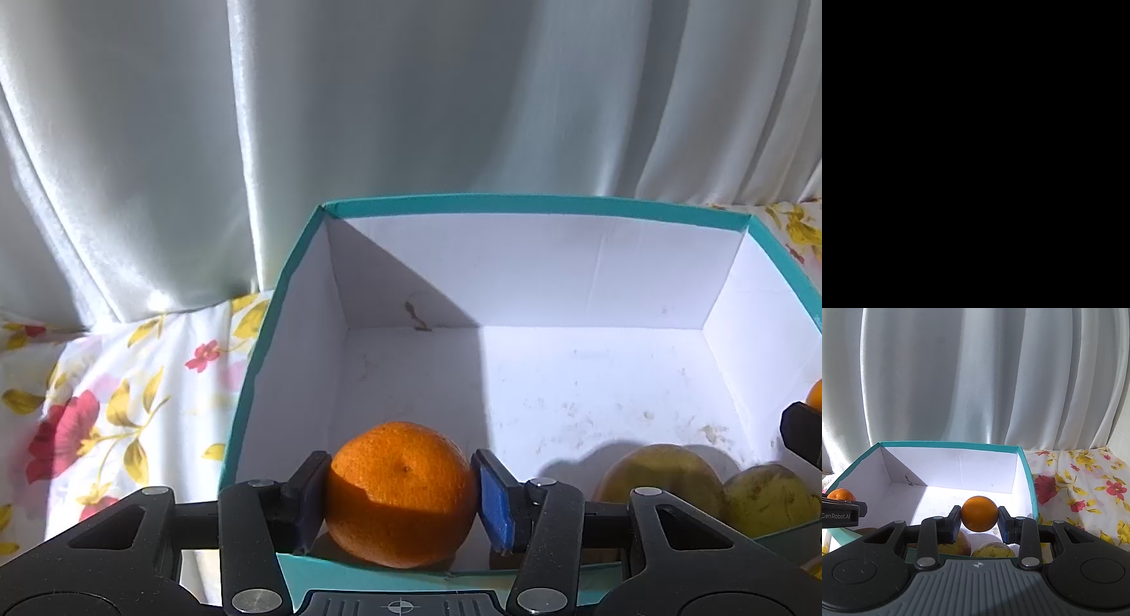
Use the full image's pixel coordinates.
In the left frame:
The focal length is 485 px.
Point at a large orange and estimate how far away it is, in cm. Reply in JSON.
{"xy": [401, 490], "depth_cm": 11.8}
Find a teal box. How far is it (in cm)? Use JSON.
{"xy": [294, 279], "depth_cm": 24.6}
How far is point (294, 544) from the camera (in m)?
0.099
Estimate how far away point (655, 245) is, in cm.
27.7
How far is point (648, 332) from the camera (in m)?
0.327
